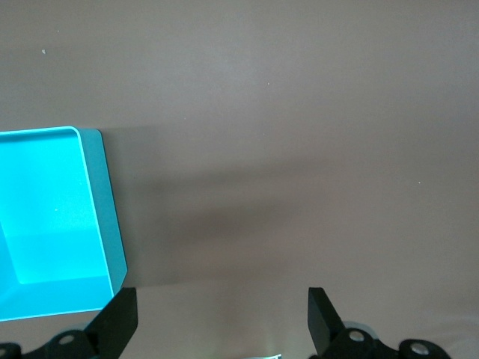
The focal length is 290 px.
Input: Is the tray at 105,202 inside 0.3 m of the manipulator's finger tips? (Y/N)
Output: N.
